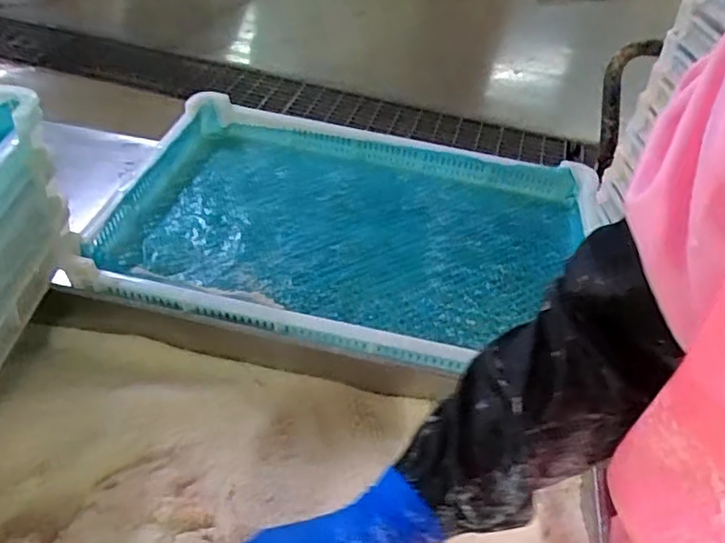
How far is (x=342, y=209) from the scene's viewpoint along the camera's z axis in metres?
0.788

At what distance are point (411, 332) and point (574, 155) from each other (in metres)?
2.280

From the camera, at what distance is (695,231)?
10.30 inches

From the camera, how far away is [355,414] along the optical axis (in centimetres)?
62.1

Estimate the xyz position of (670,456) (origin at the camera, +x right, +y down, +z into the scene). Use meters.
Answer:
(0.149, 0.090, 0.293)

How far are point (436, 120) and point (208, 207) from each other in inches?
82.40

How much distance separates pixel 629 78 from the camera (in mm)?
1260

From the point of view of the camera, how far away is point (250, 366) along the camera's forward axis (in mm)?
632

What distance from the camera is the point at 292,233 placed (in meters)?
0.741

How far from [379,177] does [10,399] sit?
51.2cm

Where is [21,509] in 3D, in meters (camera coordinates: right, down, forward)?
(-0.282, 0.196, 0.501)

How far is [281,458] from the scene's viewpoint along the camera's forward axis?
591 millimetres

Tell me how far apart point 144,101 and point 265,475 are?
2474mm

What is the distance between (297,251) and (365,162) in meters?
0.210

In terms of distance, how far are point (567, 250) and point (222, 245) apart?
1.412ft

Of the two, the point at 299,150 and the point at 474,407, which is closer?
the point at 474,407

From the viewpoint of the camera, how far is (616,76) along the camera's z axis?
4.141 feet

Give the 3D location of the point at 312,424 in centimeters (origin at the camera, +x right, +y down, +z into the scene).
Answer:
(-5.1, 15.6, 61.5)

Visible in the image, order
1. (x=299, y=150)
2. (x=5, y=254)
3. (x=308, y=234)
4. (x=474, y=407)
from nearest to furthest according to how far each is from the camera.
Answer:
(x=474, y=407) → (x=5, y=254) → (x=308, y=234) → (x=299, y=150)

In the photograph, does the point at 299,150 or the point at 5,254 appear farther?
the point at 299,150

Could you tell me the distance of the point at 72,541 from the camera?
0.488 meters

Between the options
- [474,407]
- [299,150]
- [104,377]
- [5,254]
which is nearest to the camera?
[474,407]

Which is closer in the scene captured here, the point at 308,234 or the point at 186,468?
the point at 186,468
